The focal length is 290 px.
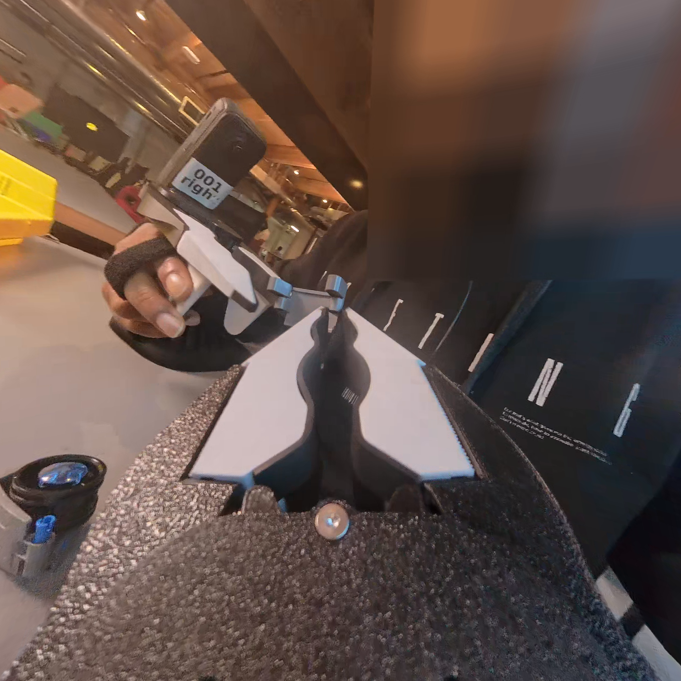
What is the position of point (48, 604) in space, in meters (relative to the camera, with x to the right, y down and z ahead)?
(-0.118, 0.107, 0.116)

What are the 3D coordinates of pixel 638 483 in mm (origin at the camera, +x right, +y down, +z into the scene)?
(195, 94, 187)

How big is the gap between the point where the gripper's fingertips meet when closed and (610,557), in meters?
0.277

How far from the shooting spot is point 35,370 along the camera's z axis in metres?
0.218

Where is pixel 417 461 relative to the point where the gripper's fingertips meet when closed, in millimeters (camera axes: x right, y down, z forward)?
(18, 43, -86)

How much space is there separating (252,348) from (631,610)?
0.477m

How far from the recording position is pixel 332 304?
0.147 meters

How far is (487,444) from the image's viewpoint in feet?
0.232

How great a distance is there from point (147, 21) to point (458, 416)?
6.806 m

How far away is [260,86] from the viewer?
11.940 feet

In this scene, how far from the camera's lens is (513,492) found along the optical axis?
6.1cm

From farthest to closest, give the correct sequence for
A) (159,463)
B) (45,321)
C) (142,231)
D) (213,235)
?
1. (45,321)
2. (142,231)
3. (213,235)
4. (159,463)

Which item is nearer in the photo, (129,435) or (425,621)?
(425,621)

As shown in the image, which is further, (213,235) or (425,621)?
(213,235)

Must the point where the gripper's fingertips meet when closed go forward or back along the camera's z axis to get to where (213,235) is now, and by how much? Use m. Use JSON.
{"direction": "forward", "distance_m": 0.043}

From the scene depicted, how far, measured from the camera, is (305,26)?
3.079m

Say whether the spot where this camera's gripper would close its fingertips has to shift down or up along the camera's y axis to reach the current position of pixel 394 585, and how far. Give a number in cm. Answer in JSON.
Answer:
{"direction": "down", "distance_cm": 5.2}

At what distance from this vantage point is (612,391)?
7.90 inches

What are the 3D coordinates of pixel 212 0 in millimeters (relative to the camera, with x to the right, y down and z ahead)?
(-1292, -3423, 2879)

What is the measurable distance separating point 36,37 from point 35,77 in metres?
0.530

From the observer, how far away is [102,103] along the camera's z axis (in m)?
4.212

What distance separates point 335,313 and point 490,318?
0.513 ft

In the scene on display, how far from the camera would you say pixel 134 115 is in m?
4.539

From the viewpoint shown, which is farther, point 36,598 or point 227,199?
point 227,199

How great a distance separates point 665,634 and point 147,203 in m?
0.424

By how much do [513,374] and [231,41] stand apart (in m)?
4.695

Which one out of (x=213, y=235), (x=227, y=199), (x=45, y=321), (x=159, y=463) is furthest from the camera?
(x=227, y=199)
